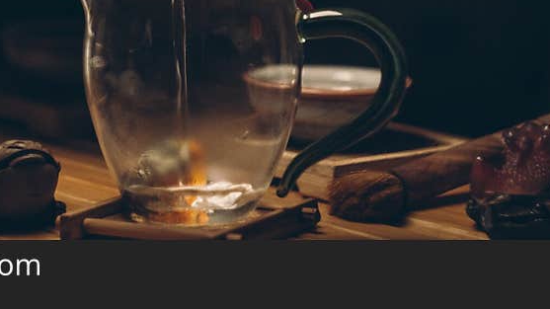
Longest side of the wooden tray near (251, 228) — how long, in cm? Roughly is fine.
9
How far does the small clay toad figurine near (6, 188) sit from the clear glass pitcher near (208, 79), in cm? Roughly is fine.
9
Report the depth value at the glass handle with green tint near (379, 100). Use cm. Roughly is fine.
57
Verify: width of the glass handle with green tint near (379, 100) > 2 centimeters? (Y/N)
Y
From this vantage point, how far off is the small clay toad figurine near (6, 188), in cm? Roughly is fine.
60
